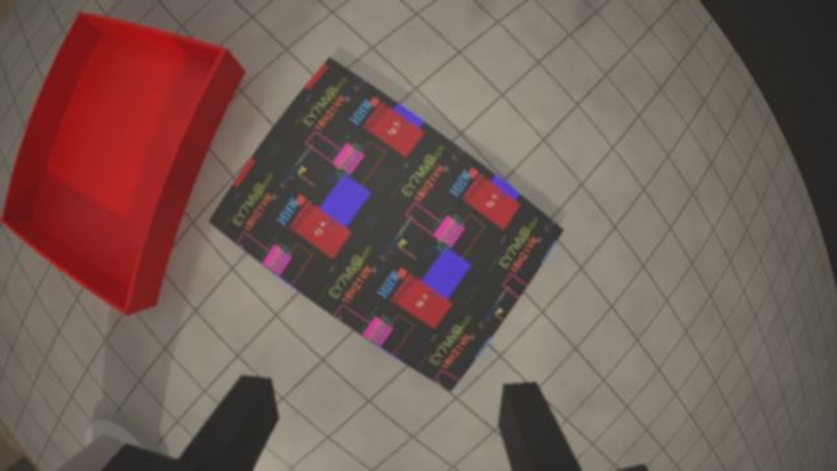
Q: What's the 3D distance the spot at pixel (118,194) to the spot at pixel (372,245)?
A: Approximately 8.4 in.
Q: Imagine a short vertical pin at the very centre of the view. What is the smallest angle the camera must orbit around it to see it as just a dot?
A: Approximately 6°.
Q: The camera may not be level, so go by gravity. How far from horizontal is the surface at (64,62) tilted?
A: Approximately 89°.
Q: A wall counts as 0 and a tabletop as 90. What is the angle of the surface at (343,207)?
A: Approximately 90°.
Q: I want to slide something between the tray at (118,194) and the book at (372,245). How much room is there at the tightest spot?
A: Approximately 1.1 in.
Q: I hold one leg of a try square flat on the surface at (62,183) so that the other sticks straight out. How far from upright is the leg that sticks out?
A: Approximately 0°.
